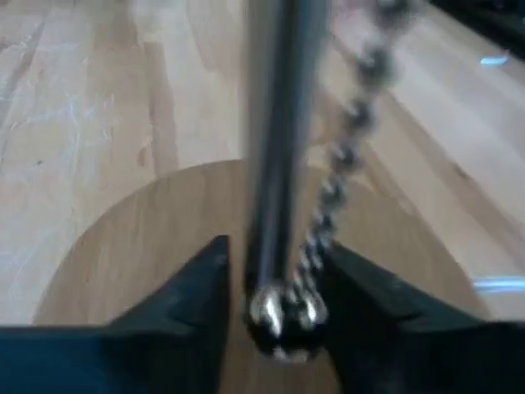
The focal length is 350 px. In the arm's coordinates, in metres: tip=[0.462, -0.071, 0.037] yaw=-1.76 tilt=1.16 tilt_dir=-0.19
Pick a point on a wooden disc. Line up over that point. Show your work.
Wooden disc: pixel (185, 209)
Going straight down, the gripper lands at: (272, 256)
Offset right in the image ≈ -0.038 m
Offset up in the image ≈ 0.060 m
Image right, in the arm's axes = (cos(yaw), sin(yaw)) = (cos(-1.76), sin(-1.76)) = (-0.188, -0.982)
Image up, in the arm's axes = (-sin(yaw), cos(yaw)) = (0.982, -0.188)
Move = offset right × image right + offset up × image up = -0.038 × (-0.188, -0.982) + 0.060 × (0.982, -0.188) = (0.066, 0.026) m
Goal = tip + move = (0.462, -0.071) + (0.066, 0.026) = (0.528, -0.045) m
Length of the move = √(0.066² + 0.026²) = 0.071 m
Lined up before the move (within 0.02 m)? 0.071 ≥ 0.02, so no
